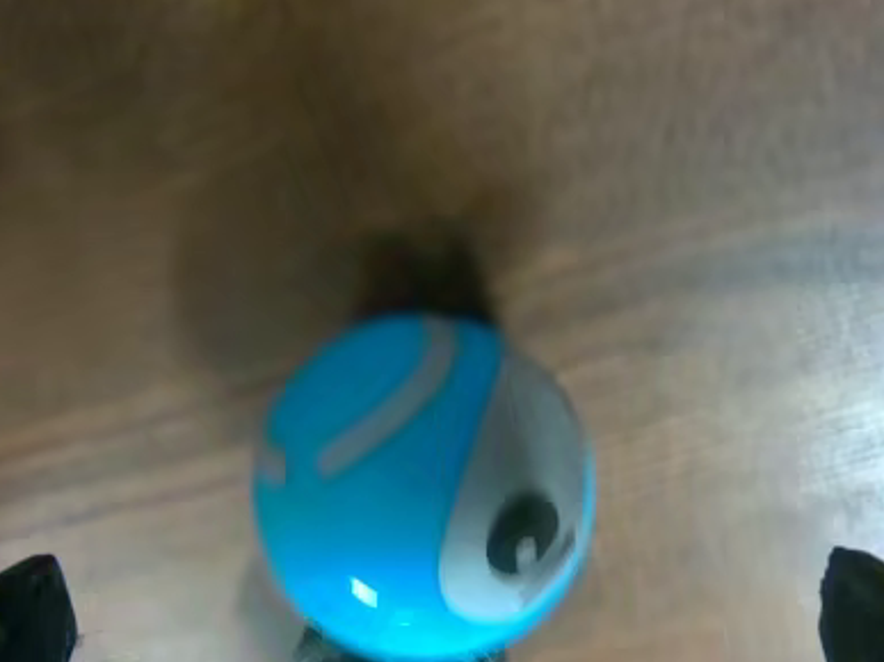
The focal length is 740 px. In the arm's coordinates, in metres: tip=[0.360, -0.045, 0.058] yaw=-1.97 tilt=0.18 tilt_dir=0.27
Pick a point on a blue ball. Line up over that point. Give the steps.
Blue ball: pixel (423, 462)
Where the gripper would land: (433, 544)
Offset right in the image ≈ -0.002 m
Offset up in the image ≈ 0.010 m
Image right, in the arm's axes = (cos(yaw), sin(yaw)) = (cos(-1.97), sin(-1.97)) = (-0.389, -0.921)
Image up, in the arm's axes = (-sin(yaw), cos(yaw)) = (0.921, -0.389)
Move = offset right × image right + offset up × image up = -0.002 × (-0.389, -0.921) + 0.010 × (0.921, -0.389) = (0.010, -0.002) m
Target = tip + move = (0.360, -0.045) + (0.010, -0.002) = (0.370, -0.047) m
Length of the move = √(0.010² + (-0.002)²) = 0.010 m
Lined up already (within 0.02 m)? 0.010 < 0.02, so yes
